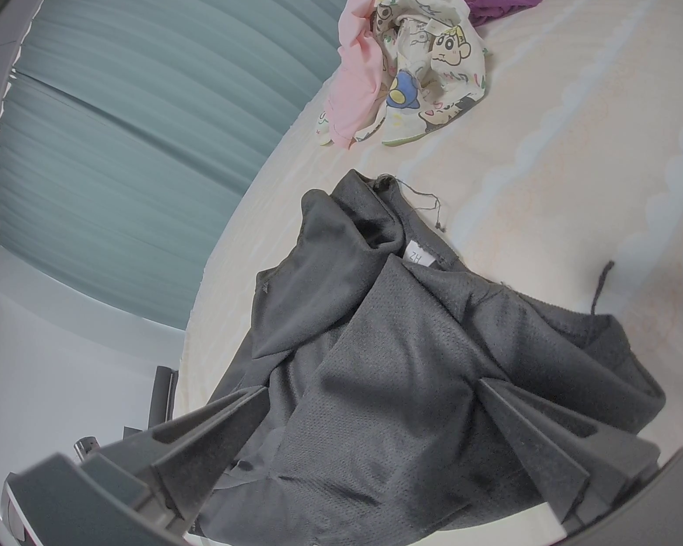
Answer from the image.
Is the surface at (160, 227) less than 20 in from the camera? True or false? False
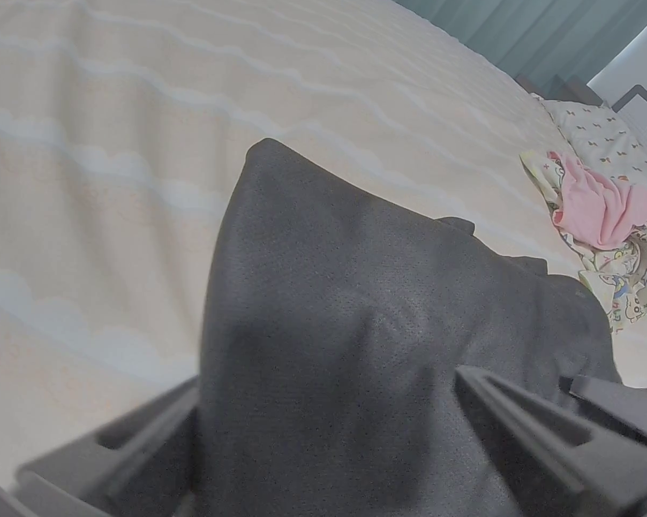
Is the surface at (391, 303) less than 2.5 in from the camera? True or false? False
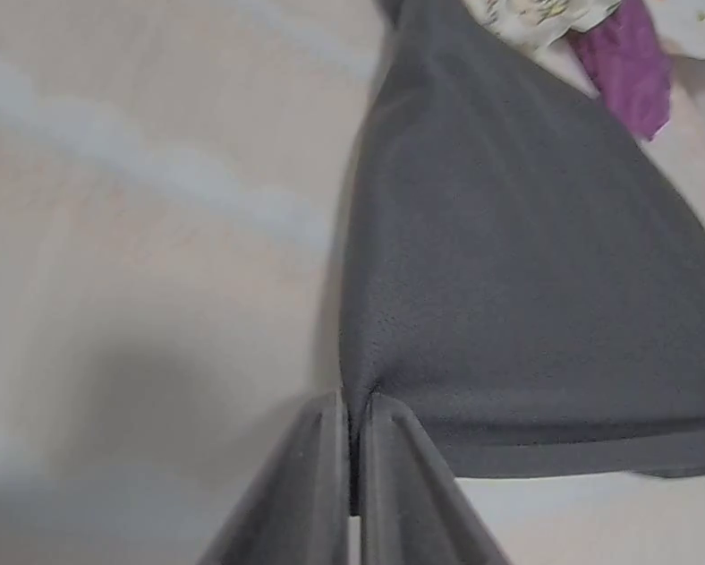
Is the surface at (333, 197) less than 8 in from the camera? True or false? True
